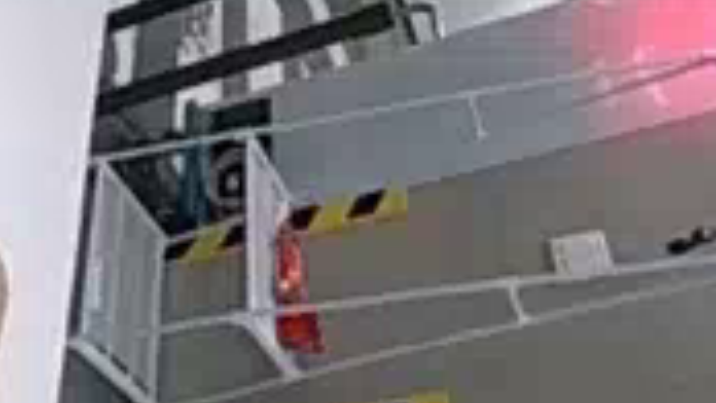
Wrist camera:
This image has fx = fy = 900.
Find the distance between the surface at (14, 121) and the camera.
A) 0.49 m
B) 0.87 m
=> A) 0.49 m
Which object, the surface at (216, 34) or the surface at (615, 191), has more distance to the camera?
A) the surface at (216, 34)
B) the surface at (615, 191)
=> A) the surface at (216, 34)
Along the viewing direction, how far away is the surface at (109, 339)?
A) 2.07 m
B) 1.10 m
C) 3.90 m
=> A) 2.07 m
